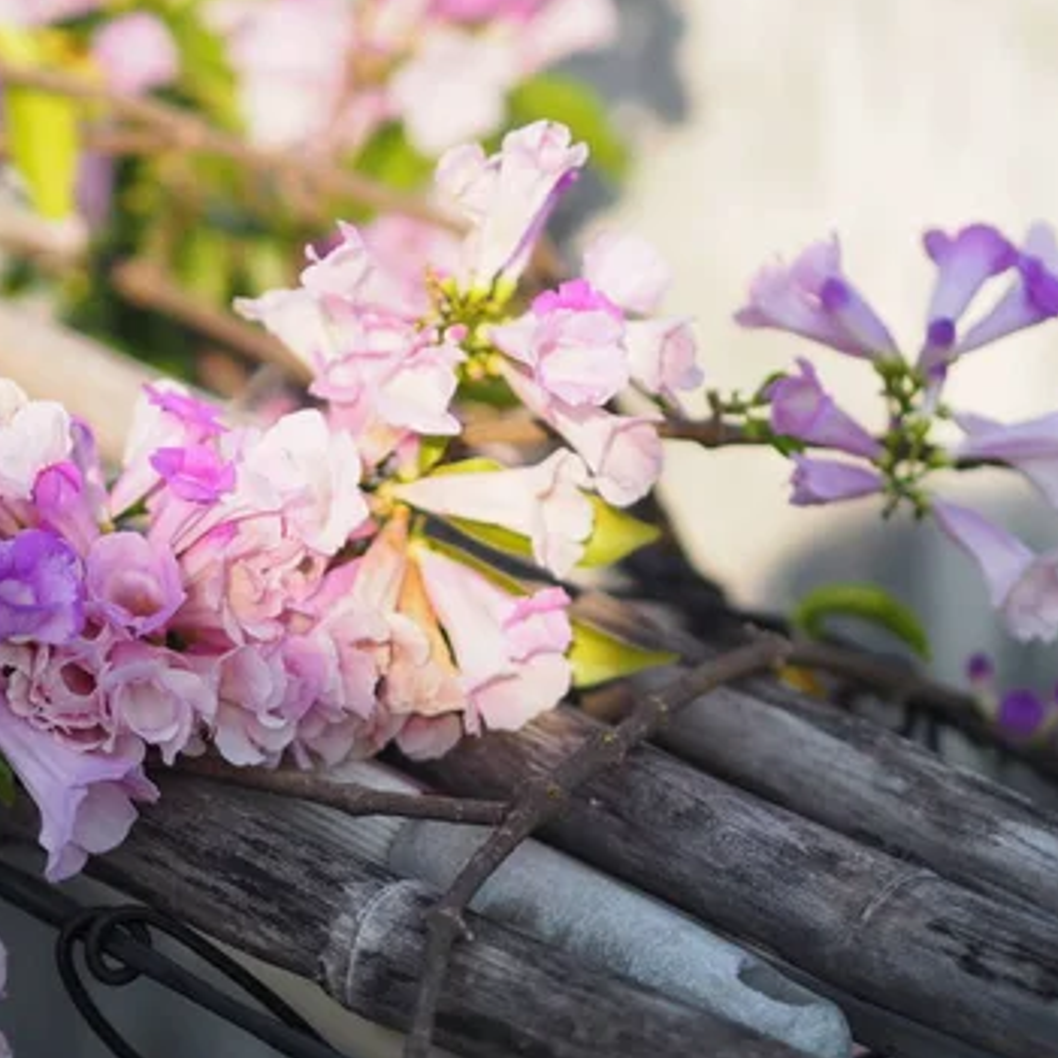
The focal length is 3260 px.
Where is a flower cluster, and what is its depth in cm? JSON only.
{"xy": [249, 524], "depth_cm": 92.5}
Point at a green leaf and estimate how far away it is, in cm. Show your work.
Position in the image: (40, 128)
Opposite edges: (16, 28), (61, 216)
Size in pixels = √((61 − 16)² + (216 − 28)²) = 193 px
True size ≈ 8.6 cm
Distance from the camera = focal length × true size / size in pixels = 3260 × 8.6 / 193 = 145.3 cm
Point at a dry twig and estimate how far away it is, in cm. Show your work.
Position in the image: (352, 796)
Opposite edges: (185, 769), (506, 817)
Size in pixels = √((506 − 185)² + (817 − 769)²) = 325 px
True size ≈ 9.1 cm
Distance from the camera = focal length × true size / size in pixels = 3260 × 9.1 / 325 = 91.3 cm
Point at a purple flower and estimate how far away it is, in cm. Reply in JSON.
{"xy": [58, 781], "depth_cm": 90.3}
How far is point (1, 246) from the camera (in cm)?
178.2
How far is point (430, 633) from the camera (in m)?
0.966
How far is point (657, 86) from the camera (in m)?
1.753
